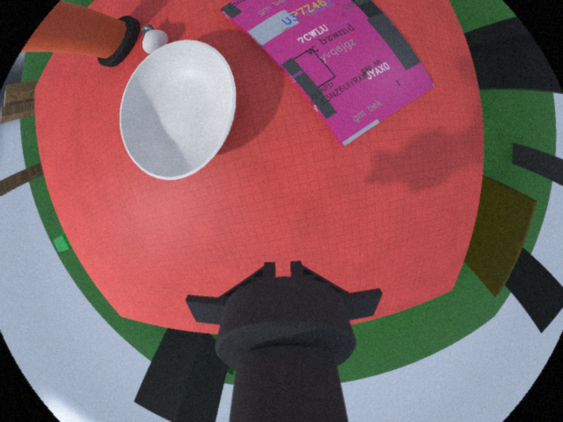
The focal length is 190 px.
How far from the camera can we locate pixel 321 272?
0.27m

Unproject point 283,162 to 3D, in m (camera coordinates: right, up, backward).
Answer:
(0.002, 0.056, -0.211)

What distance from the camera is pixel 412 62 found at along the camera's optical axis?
136 mm

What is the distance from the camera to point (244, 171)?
218 mm

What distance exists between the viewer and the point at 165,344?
153.5cm

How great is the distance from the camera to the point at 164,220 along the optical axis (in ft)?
0.83

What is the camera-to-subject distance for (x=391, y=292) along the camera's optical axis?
292 millimetres

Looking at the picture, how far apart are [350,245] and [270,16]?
0.31 meters

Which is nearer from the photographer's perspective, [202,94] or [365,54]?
[365,54]

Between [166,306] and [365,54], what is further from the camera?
[166,306]

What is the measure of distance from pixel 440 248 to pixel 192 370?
213.7 cm

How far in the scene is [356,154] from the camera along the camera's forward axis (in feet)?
0.66

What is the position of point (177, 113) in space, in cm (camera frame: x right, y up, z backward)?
(-12.7, 11.8, -18.6)

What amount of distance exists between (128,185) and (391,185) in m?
0.38

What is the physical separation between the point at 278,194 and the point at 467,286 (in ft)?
8.80

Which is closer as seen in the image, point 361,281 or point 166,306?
point 361,281

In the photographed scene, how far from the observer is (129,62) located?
0.500 ft
